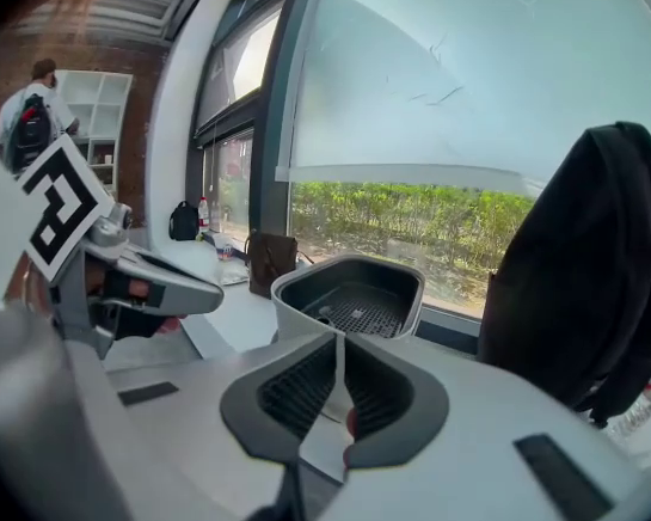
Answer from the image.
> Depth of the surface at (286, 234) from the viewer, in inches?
Close to 26.5 in.
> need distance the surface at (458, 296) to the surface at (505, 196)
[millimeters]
I'd say 279 mm.
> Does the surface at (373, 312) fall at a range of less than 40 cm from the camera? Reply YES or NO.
YES
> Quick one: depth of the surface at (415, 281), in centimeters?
The depth is 30.5 cm.
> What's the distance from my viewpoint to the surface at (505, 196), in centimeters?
Its depth is about 27.7 cm.
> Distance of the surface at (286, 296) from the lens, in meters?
0.252 m from the camera.
